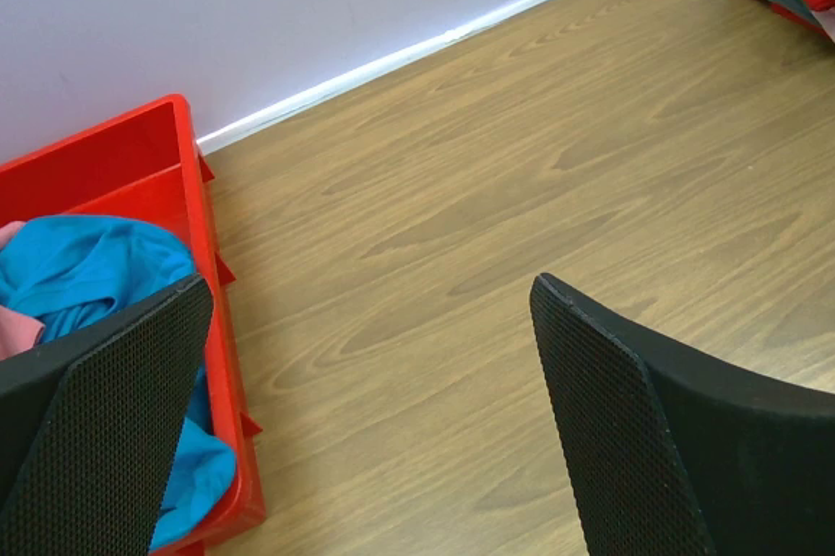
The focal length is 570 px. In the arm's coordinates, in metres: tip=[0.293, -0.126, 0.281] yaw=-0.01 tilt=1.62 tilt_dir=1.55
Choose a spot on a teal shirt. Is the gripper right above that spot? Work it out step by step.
Teal shirt: pixel (84, 275)
Where the gripper would land: (480, 536)
Gap right in the image ≈ -0.253 m
Gap up in the image ≈ 0.152 m
Image right, in the arm's axes = (cos(yaw), sin(yaw)) = (cos(-0.01), sin(-0.01)) = (1.000, -0.010)
Image up, in the arm's axes = (-sin(yaw), cos(yaw)) = (0.010, 1.000)
Move = gap right × image right + gap up × image up = -0.253 × (1.000, -0.010) + 0.152 × (0.010, 1.000) = (-0.251, 0.155) m
Goal = tip + move = (0.293, -0.126) + (-0.251, 0.155) = (0.042, 0.029) m
Distance to move = √((-0.251)² + 0.155²) = 0.295 m
Lined up (within 0.02 m)? 0.295 ≥ 0.02, so no
